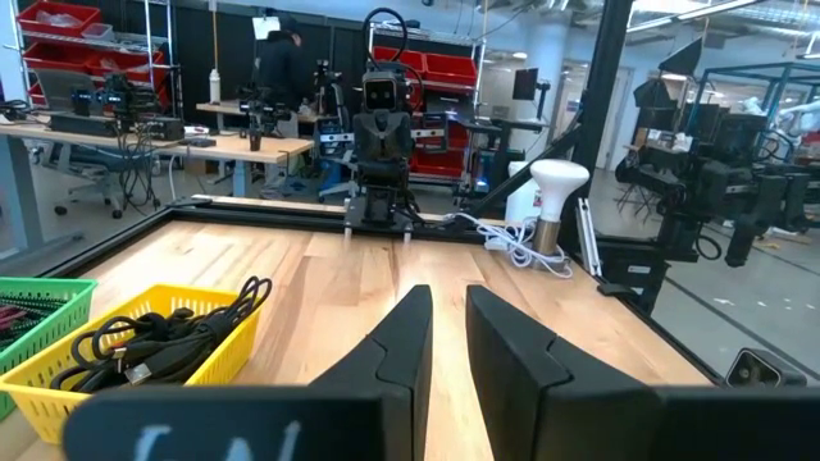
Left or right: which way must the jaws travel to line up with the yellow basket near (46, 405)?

Left.

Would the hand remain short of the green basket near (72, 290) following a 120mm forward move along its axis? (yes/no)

Yes.

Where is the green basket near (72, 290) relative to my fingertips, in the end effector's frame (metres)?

0.323m left, then 0.120m down, then 0.238m forward.

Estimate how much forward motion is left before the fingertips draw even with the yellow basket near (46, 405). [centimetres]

10.4cm.

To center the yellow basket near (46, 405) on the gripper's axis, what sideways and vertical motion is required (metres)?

0.235m left, then 0.129m down.

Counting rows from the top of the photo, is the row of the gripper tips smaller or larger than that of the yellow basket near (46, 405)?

Smaller.

